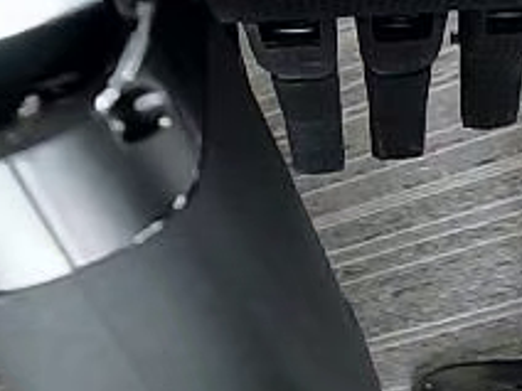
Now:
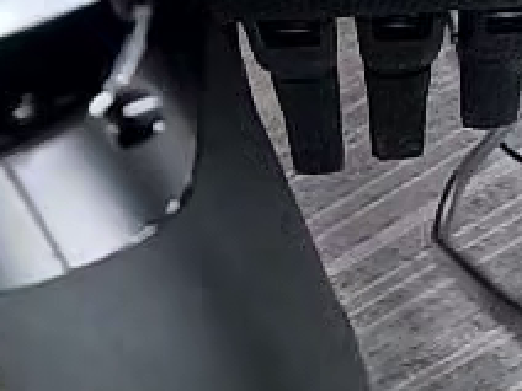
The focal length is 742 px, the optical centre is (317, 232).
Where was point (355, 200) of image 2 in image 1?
out of view
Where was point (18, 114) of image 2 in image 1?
on the gripper
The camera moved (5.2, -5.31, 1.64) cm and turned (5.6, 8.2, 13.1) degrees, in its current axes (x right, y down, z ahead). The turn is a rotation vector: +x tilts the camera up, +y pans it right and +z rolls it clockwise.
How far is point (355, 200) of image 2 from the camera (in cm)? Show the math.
Same point in image 1: out of view, so can't triangulate
Estimated depth ~ 61.6 cm
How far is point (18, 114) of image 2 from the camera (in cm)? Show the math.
Same point in image 1: it moves with the camera, so can't triangulate
Estimated depth ~ 6.1 cm
